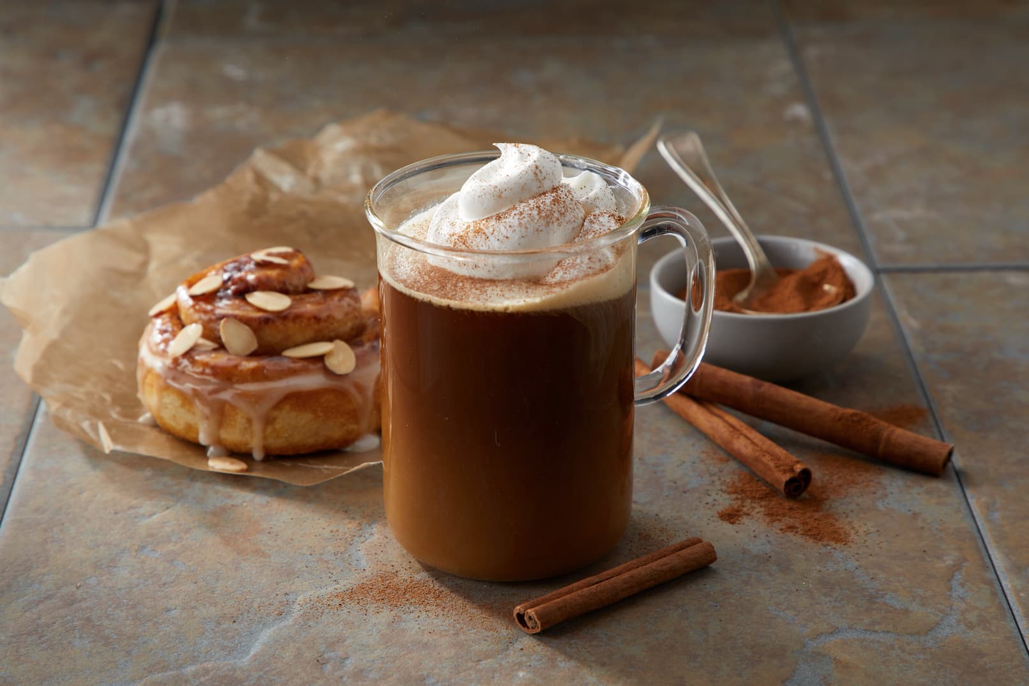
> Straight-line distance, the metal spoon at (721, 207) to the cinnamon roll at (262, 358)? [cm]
19.0 centimeters
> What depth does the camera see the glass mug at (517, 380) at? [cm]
52.6 centimeters
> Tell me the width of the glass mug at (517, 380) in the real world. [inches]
3.6 inches
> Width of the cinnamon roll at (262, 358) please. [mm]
85 millimeters
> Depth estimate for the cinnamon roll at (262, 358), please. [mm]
625 millimeters
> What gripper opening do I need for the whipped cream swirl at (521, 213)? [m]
0.056 meters
